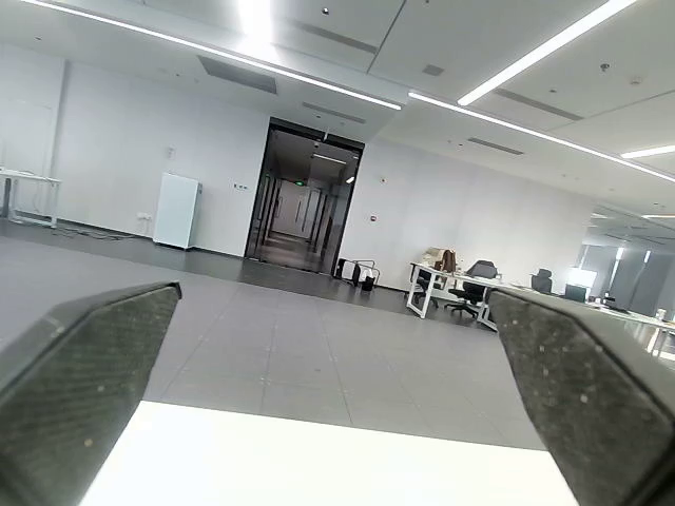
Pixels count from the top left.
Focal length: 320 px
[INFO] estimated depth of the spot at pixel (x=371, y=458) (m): 0.402
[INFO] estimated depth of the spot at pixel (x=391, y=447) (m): 0.429
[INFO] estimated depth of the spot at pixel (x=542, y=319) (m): 0.072
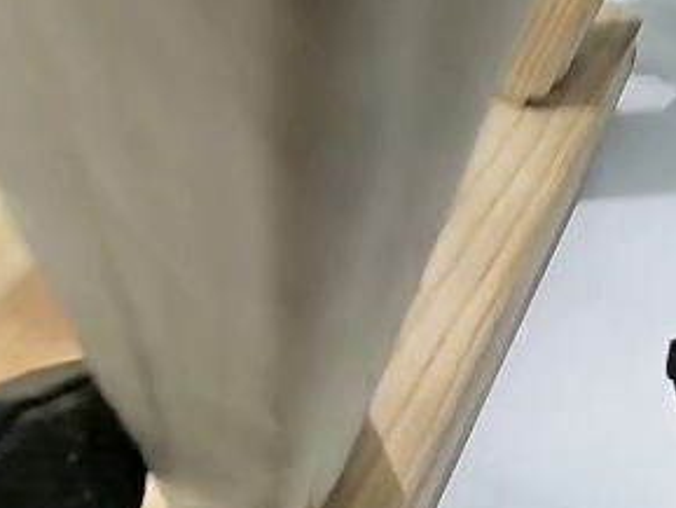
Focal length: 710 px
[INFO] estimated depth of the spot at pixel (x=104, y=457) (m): 0.080
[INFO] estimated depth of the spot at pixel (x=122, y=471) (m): 0.083
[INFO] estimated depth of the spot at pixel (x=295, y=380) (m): 0.069
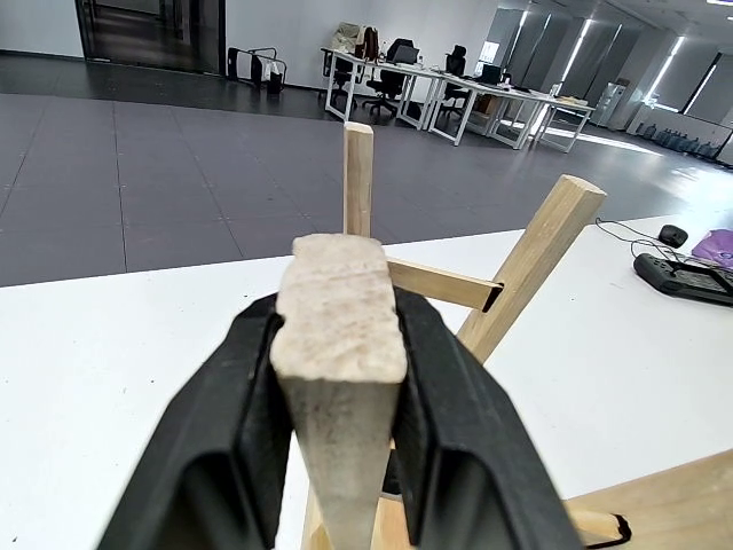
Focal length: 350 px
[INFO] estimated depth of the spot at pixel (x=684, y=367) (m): 0.485
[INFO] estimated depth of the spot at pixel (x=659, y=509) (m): 0.131
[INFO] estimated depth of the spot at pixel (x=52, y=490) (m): 0.228
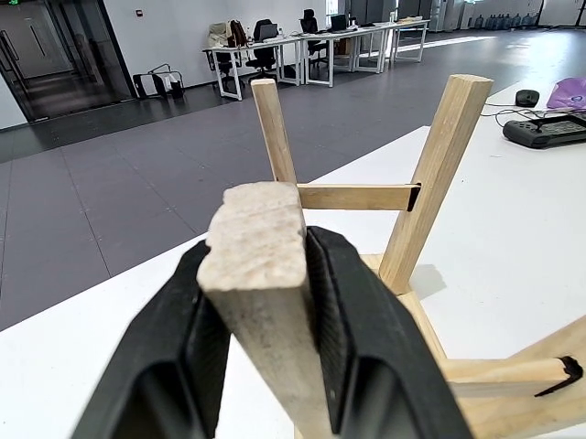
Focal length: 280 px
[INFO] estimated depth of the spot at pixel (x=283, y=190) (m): 0.089
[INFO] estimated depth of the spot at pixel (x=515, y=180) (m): 0.496
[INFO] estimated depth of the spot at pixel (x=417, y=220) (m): 0.243
